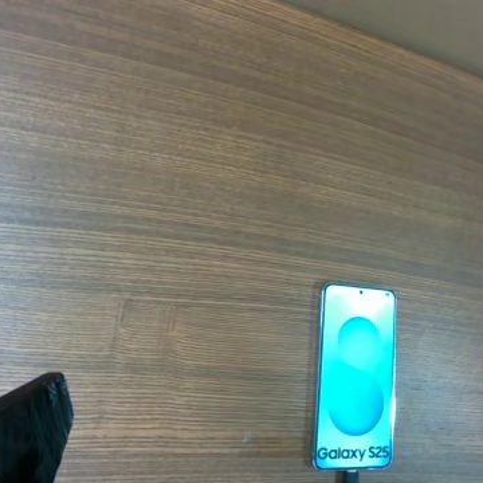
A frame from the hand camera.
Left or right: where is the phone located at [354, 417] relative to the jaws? Right
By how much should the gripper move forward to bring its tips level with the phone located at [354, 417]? Approximately 0.182 meters
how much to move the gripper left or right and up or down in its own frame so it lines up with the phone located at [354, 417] Right 0.056 meters, down 0.210 meters
